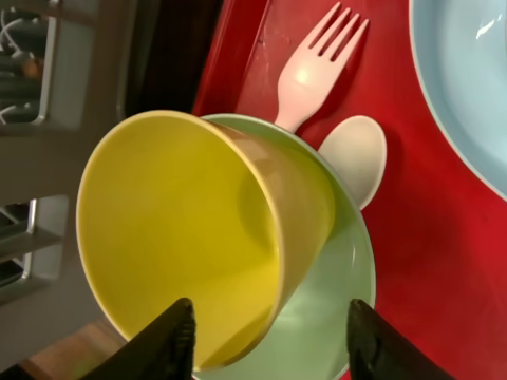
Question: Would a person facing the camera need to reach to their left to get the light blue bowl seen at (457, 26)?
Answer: yes

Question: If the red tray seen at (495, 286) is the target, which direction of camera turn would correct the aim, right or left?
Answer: right

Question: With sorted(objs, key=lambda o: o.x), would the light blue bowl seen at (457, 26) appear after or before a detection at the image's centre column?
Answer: after

